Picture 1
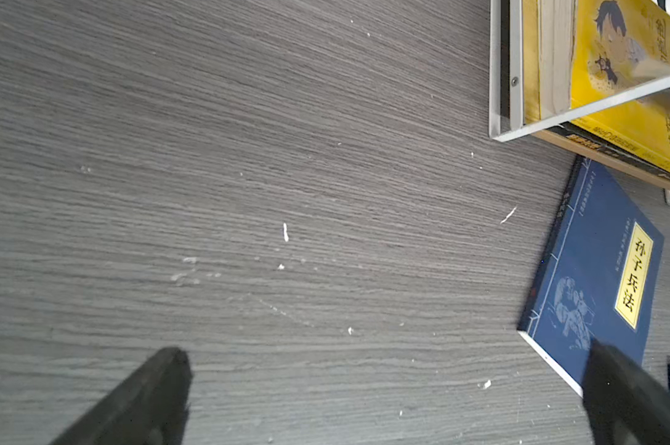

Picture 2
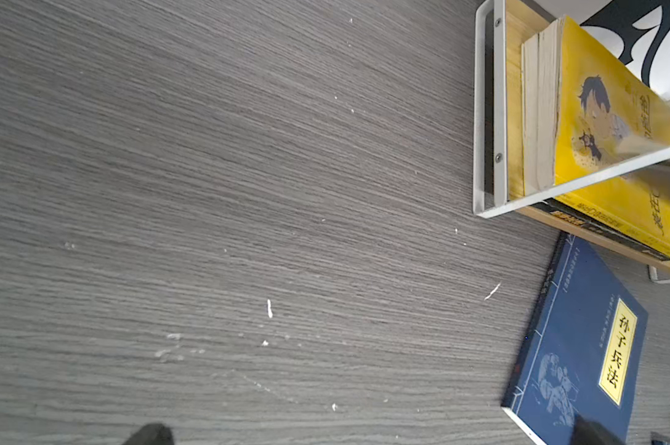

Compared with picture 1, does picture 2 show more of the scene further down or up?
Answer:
up
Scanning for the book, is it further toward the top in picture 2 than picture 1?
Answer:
no
